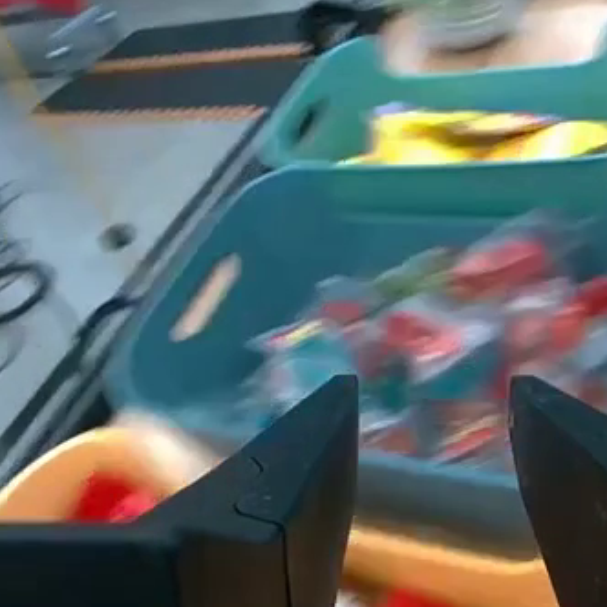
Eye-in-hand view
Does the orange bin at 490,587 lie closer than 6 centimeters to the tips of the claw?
no
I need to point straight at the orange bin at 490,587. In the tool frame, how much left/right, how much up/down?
1.9 centimeters right; 8.7 centimeters down
